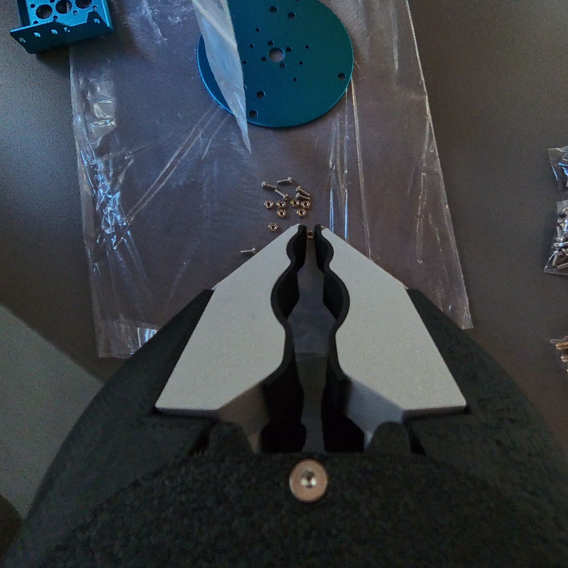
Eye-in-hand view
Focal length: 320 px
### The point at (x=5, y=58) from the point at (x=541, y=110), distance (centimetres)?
27.6 cm.

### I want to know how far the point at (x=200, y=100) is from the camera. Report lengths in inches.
6.3 in.

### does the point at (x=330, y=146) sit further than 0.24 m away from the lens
No.

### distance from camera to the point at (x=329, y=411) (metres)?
0.146 m.

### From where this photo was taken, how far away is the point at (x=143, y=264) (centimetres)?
15.4 cm.

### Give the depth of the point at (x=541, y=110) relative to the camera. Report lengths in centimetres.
15.2 cm.

